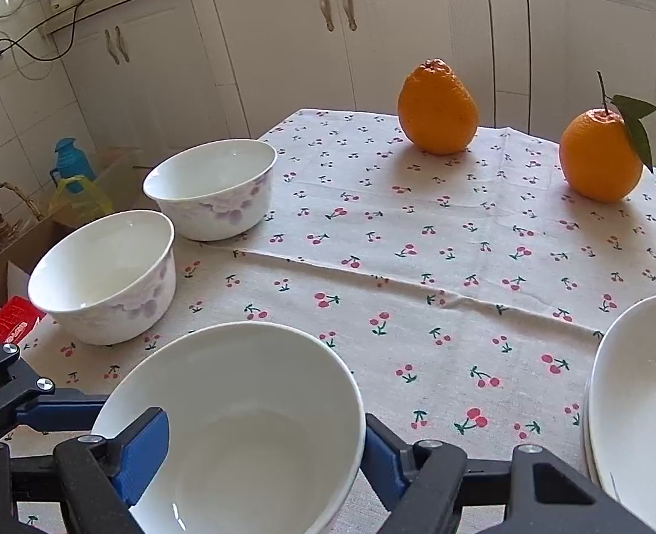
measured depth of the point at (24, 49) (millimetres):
1331
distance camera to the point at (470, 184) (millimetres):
396
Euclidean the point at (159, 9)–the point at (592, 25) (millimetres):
1192
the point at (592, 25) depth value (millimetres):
754
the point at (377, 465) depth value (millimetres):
109
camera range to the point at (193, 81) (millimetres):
1343
